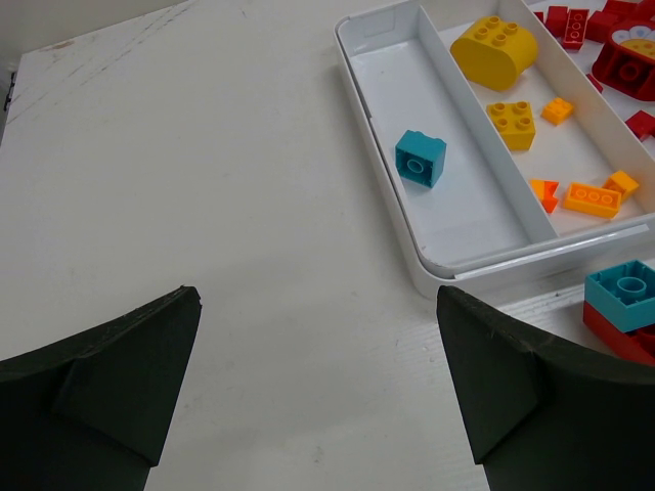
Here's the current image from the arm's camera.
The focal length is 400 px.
Question: If the small orange lego at (590, 199) marks the destination, how far should the white tray at (478, 232) travel left/right, up/down and forward/back as the camera sees it? A rough figure will do.
Answer: 71 mm to the right / 21 mm up / 13 mm back

Question: Estimate the width of the small orange lego at (590, 199): is it above 35 mm? True or false?
Answer: False

